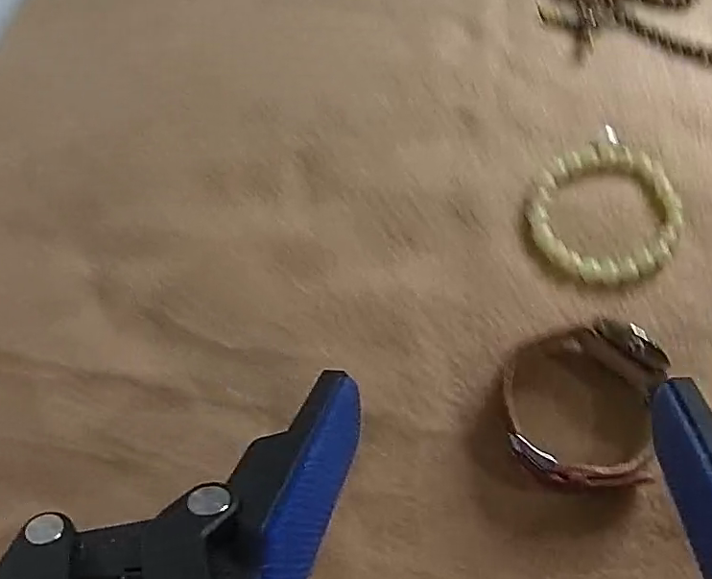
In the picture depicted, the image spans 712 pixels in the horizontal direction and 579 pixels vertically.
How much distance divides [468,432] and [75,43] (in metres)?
0.29

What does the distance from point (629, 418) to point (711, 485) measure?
122 millimetres

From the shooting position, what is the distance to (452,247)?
219 millimetres

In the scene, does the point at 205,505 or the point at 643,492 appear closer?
the point at 205,505

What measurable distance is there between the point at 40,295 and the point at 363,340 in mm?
148

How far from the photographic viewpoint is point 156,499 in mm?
203

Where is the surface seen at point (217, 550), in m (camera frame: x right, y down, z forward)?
(-0.021, 0.036, 0.076)

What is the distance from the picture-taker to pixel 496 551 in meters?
0.18

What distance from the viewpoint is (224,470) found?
203mm

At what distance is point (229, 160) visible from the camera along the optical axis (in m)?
0.25

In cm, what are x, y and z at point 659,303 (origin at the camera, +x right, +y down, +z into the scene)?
(11.2, 0.7, 19.9)

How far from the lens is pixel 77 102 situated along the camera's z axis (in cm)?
27.4

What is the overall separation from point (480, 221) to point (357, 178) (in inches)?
2.06

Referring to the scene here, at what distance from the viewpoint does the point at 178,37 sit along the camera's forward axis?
280mm

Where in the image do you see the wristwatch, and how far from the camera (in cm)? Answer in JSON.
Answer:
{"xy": [581, 407], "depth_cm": 19.2}

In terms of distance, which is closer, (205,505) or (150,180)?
(205,505)

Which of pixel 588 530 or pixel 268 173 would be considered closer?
pixel 588 530

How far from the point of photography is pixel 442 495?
190 millimetres
